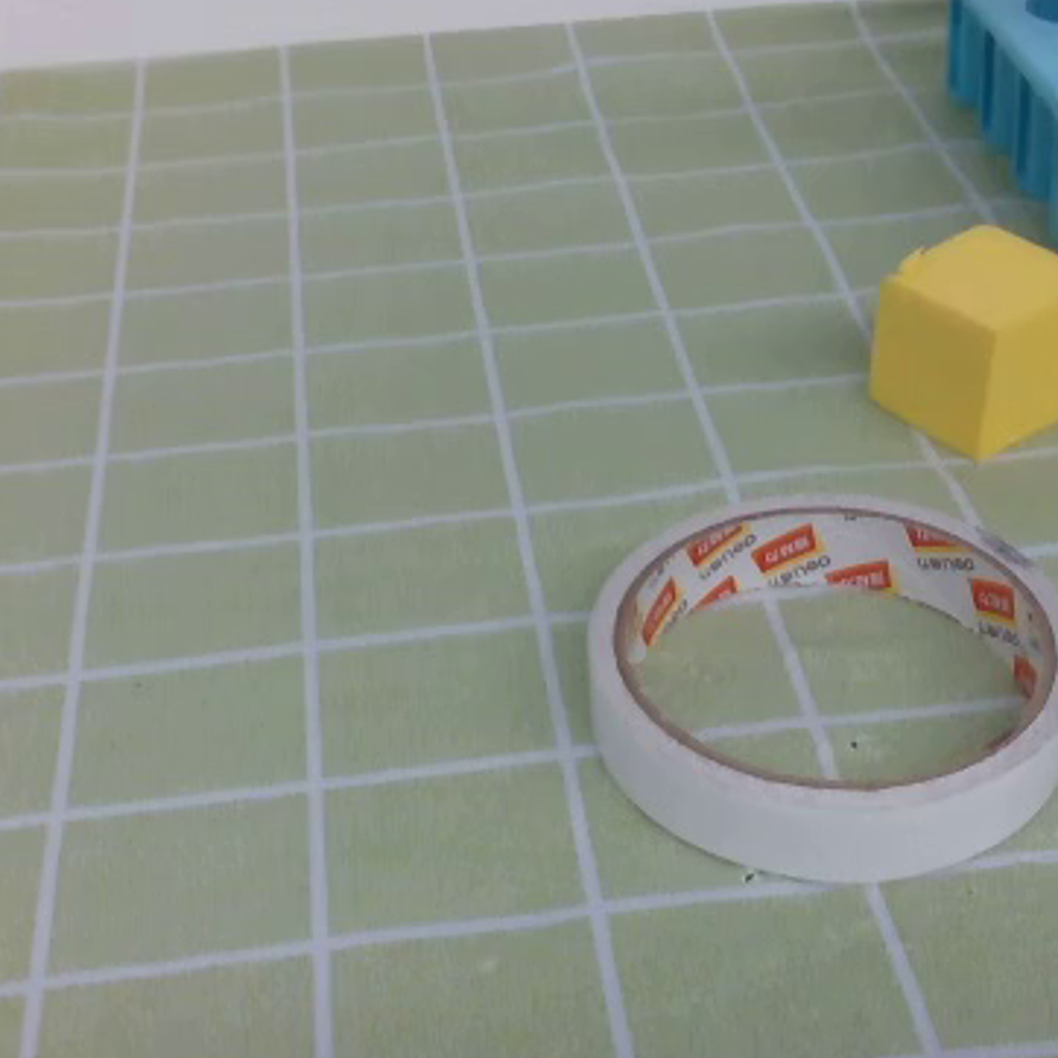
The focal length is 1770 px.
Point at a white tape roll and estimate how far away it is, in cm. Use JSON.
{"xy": [828, 831], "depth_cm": 32.6}
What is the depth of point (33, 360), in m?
0.500
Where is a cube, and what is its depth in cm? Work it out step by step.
Location: (983, 314)
Opposite edges: (935, 436), (1032, 242)
Apparent size = √((1032 − 935)² + (436 − 242)²) = 217 px
Actual size ≈ 5.3 cm
Depth = focal length × actual size / apparent size = 1770 × 5.3 / 217 = 43.2 cm
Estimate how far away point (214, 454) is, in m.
0.459
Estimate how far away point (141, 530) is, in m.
0.433
